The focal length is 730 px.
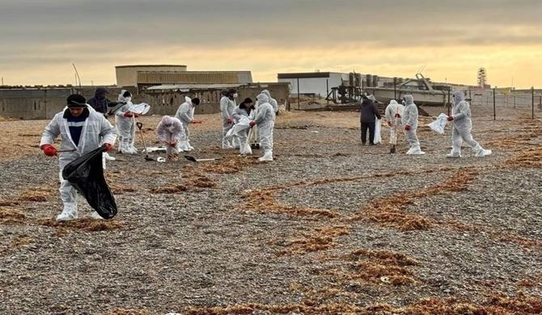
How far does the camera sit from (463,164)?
17.5 metres

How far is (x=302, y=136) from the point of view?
27.4 m

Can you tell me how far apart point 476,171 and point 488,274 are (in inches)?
323

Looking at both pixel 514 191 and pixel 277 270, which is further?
pixel 514 191

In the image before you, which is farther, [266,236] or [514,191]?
[514,191]

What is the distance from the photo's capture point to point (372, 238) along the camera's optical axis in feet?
30.8

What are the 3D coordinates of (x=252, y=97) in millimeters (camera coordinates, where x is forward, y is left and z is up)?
(41719, 1047, 3466)

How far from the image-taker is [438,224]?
10391 millimetres

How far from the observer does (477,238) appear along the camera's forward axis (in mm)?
9570

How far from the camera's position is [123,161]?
18.5 meters

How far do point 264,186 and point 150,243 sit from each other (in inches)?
223

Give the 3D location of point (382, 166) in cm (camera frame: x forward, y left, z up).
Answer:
(1758, -270, -23)

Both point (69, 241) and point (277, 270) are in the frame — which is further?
point (69, 241)

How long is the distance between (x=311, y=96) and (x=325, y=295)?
4908 cm

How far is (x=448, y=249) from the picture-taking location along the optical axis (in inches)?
348

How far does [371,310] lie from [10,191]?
9286mm

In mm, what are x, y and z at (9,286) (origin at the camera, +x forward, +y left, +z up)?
(7316, 2639, -1301)

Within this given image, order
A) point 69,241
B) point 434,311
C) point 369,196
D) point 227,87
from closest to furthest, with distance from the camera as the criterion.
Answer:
point 434,311, point 69,241, point 369,196, point 227,87

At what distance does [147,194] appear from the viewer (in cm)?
1348

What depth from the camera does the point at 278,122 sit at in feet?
113

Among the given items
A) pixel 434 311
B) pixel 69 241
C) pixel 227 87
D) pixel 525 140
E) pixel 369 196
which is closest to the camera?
pixel 434 311

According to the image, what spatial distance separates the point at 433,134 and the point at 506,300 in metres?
22.7

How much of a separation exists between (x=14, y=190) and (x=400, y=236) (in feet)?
25.7
